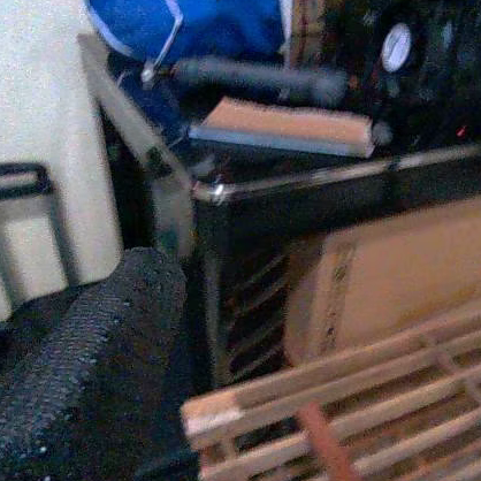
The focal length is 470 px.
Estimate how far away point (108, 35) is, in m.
0.666
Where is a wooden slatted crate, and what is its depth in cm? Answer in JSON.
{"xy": [429, 390], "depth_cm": 48.2}
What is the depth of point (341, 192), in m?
0.411
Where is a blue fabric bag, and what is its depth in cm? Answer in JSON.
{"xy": [159, 10], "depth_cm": 61.1}
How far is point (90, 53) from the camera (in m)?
0.753
